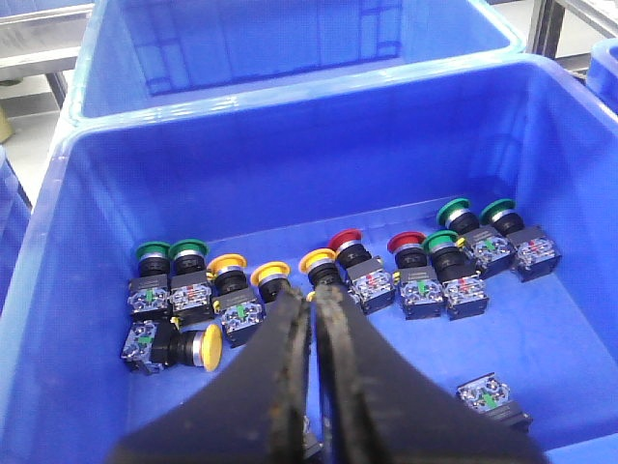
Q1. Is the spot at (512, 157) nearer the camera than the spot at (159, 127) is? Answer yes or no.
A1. No

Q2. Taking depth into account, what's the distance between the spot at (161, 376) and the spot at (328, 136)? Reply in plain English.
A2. Straight-line distance, the spot at (161, 376) to the spot at (328, 136): 9.9 inches.

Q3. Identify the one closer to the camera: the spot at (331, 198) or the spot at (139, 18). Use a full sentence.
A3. Between the spot at (331, 198) and the spot at (139, 18), the one closer to the camera is the spot at (331, 198).

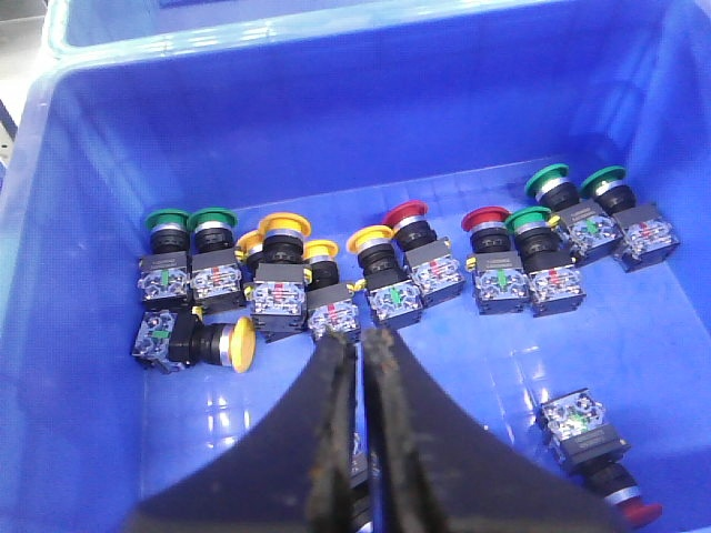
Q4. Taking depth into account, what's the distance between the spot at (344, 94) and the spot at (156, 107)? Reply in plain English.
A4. Straight-line distance, the spot at (344, 94) to the spot at (156, 107): 4.9 inches.

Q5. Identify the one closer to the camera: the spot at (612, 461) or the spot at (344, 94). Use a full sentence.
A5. Between the spot at (612, 461) and the spot at (344, 94), the one closer to the camera is the spot at (612, 461).

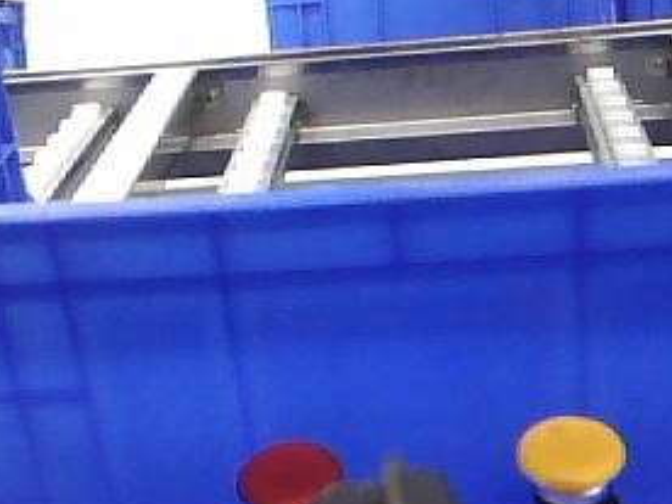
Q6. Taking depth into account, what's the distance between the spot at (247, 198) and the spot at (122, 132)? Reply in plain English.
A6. Straight-line distance, the spot at (247, 198) to the spot at (122, 132): 20.7 inches.

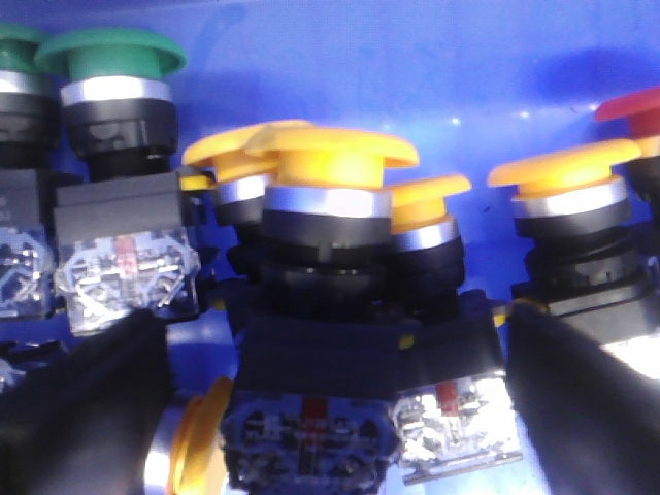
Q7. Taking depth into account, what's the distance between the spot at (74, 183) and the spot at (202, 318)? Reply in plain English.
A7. Straight-line distance, the spot at (74, 183) to the spot at (202, 318): 2.0 inches.

